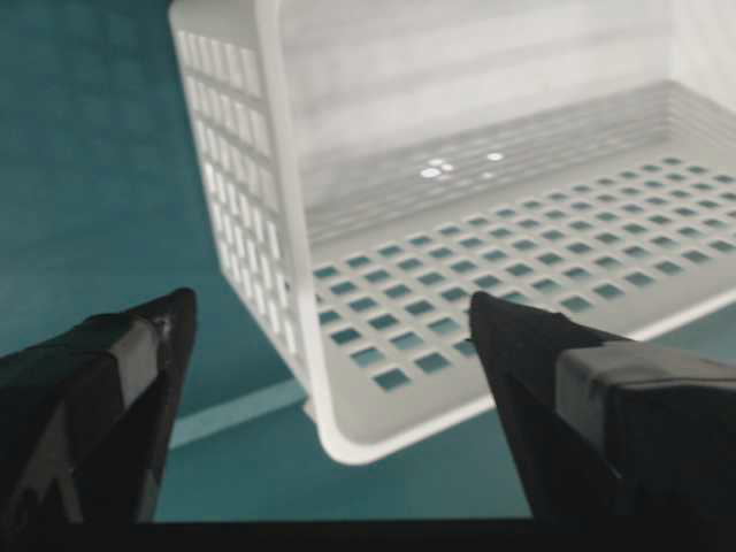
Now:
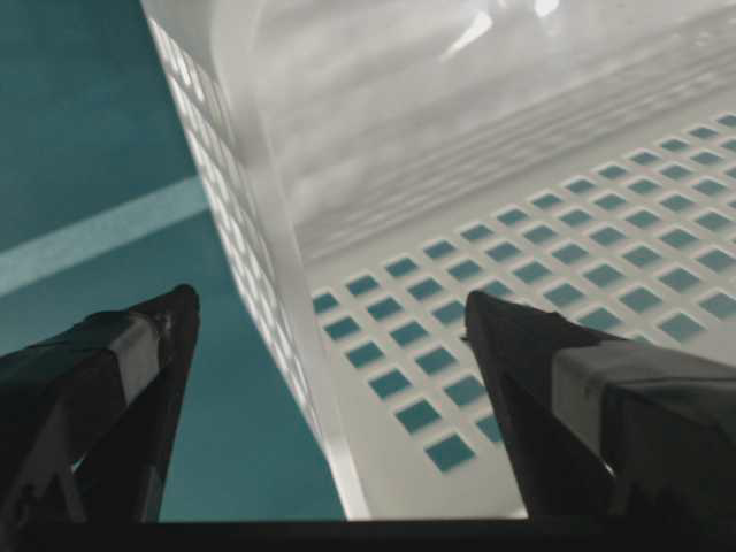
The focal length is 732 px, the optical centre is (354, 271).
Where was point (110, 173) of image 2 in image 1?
[198, 391]
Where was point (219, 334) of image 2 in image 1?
[247, 505]
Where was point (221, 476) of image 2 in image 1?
out of view
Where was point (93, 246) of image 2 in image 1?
[176, 440]
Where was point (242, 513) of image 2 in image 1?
out of view
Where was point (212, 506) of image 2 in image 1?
out of view
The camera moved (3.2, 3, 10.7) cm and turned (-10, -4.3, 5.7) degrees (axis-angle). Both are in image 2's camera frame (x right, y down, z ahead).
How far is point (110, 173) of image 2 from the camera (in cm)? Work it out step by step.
Same point in image 1: (198, 391)
Lens distortion: small
Without the rotation = (198, 391) rotated by (10, 4.3, -5.7) degrees = (263, 273)
Parallax in x = 263 - 110 = 153 px
Pixels from centre = 263 - 354 = -91 px
Depth = (focal length · move right - pixels from centre · move ahead) / parallax = (732 · 3.2 - (-91) · 10.7) / 153 = (2342.4 - (-973.7)) / 153 = 3316.1 / 153 = 21.7 cm
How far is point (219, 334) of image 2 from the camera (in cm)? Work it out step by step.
Same point in image 1: (247, 505)
Lens distortion: small
Without the rotation = (247, 505) rotated by (10, 4.3, -5.7) degrees = (322, 376)
Parallax in x = 322 - 219 = 103 px
Pixels from centre = 322 - 354 = -32 px
Depth = (focal length · move right - pixels from centre · move ahead) / parallax = (732 · 3.2 - (-32) · 10.7) / 103 = (2342.4 - (-342.4)) / 103 = 2684.8 / 103 = 26.1 cm
